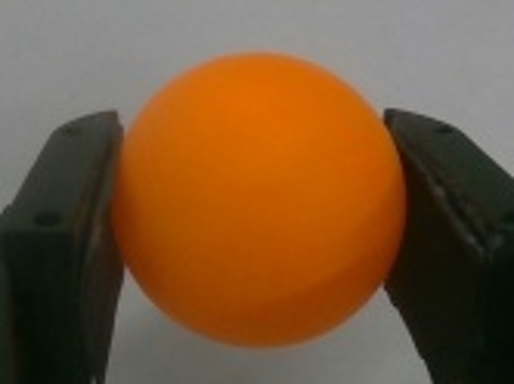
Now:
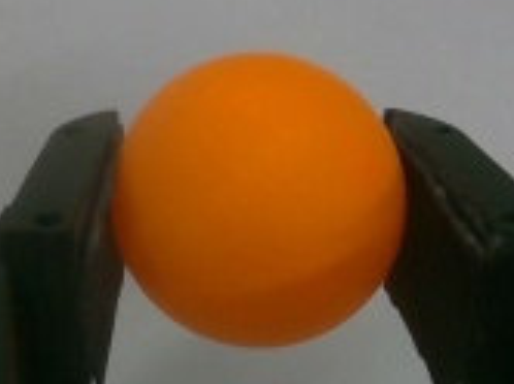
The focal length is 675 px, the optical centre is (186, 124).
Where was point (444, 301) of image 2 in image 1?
on the gripper
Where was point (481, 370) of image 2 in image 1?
on the gripper
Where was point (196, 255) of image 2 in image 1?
moved
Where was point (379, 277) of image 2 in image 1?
on the gripper
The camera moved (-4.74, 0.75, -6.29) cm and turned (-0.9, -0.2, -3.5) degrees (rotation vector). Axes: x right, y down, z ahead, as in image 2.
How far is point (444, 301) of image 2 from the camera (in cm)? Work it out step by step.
Match in image 1: it moves with the camera, so can't triangulate
Estimated depth ≈ 7.6 cm
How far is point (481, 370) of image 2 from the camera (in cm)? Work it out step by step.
Match in image 1: it moves with the camera, so can't triangulate
Estimated depth ≈ 7.2 cm
